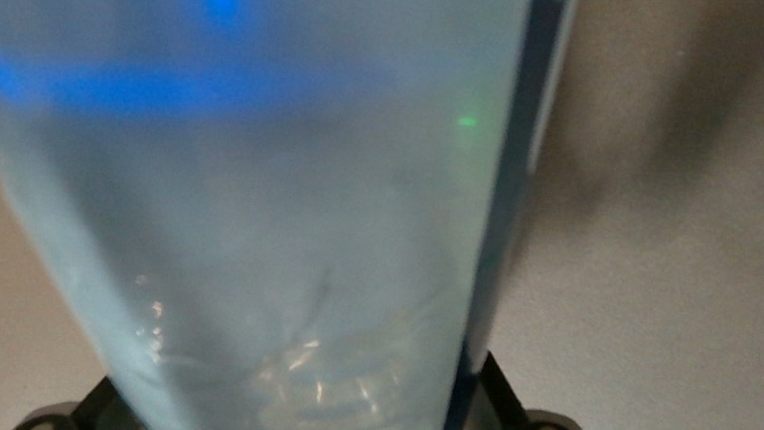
1. how much do we shift the wrist sideways to center the fingers on the tube at column 276, row 191
Reply in plain English.
0.003 m to the left to line up with the tube at column 276, row 191.
2. How much higher or lower than the tool line is the tube at column 276, row 191, as seen by the wrist camera? Answer in a sentence.
The tube at column 276, row 191 is 0.066 m up.
